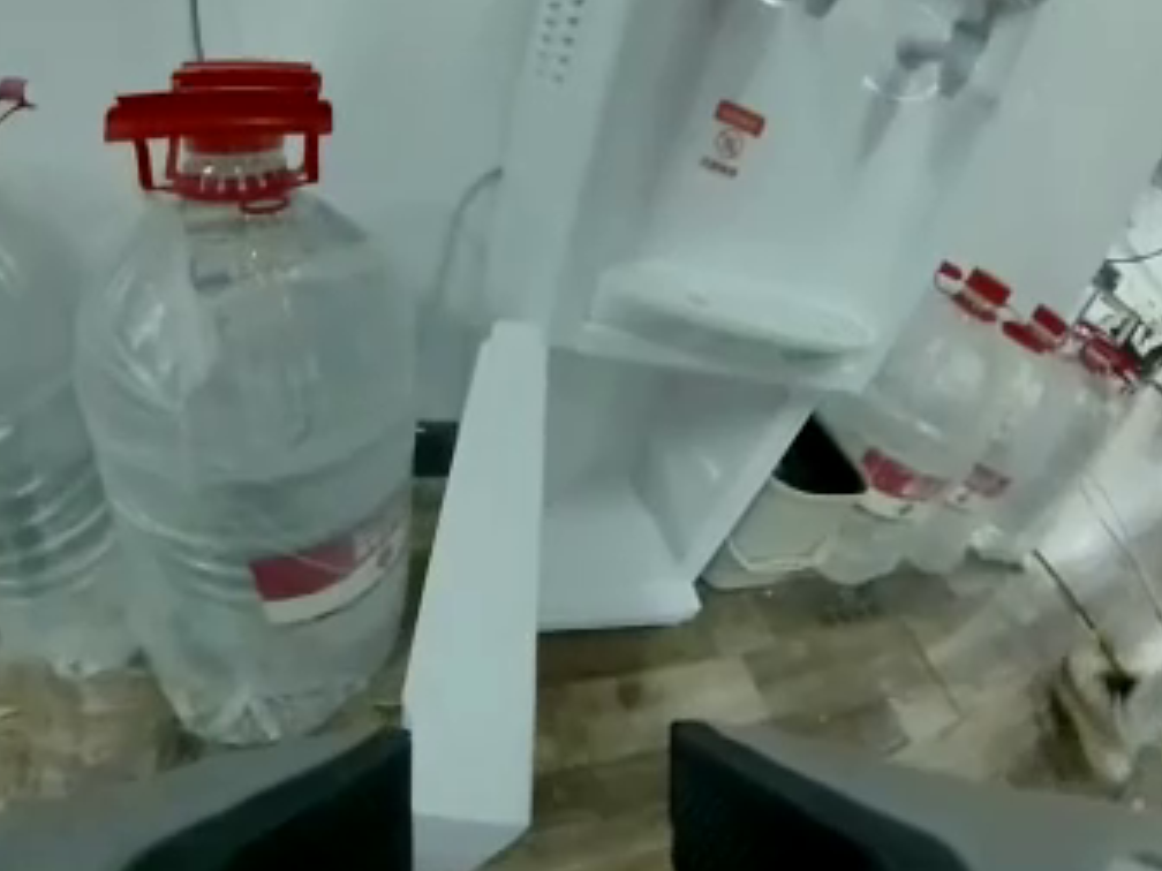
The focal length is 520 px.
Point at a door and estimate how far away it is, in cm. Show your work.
Position in the image: (478, 606)
Endpoints: (423, 604), (537, 609)
Size in the image = √((537 - 423)² + (609 - 604)²) = 114 px
Real size ≈ 3.5 cm
Depth = focal length · real size / size in the image = 520 · 3.5 / 114 = 16.0 cm
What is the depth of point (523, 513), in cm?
18.8
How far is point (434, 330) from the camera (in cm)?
59.5
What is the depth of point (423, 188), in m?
0.473
